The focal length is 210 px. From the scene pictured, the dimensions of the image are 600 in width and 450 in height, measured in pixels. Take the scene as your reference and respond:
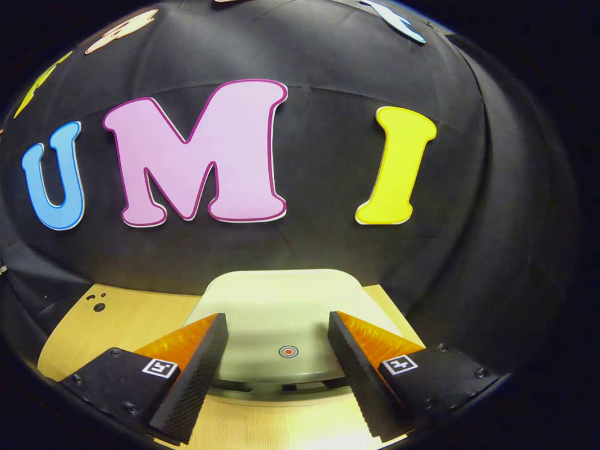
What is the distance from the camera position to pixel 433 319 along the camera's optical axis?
58.2 centimetres

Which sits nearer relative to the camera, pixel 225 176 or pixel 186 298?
pixel 225 176

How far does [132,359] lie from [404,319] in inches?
23.04

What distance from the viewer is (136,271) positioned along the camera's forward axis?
429 mm

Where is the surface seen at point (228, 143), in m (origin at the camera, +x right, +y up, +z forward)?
(-0.111, 0.151, 0.296)

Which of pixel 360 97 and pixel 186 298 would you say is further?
pixel 186 298

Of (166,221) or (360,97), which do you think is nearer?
(360,97)

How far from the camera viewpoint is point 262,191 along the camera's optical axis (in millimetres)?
354

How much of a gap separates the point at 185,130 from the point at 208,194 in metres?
0.138

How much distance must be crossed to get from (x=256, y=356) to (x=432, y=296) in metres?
0.745

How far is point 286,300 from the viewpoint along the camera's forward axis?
0.216 metres

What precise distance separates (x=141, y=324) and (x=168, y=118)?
0.597m

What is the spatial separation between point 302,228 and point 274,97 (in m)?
0.286

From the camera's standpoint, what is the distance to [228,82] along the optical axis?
0.785 feet

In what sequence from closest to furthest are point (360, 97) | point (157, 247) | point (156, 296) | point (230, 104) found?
point (230, 104), point (360, 97), point (157, 247), point (156, 296)

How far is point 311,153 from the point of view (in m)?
0.336

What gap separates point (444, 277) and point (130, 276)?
1023mm

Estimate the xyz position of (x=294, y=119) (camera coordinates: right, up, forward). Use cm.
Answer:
(-0.4, 19.6, 29.8)

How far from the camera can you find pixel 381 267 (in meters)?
0.548

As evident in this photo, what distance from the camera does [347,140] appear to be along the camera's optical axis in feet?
1.085

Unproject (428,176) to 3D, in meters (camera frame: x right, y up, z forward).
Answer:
(0.298, 0.126, 0.394)

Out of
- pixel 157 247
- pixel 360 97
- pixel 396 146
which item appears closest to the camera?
pixel 360 97

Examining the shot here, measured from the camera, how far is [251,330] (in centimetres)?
15.6
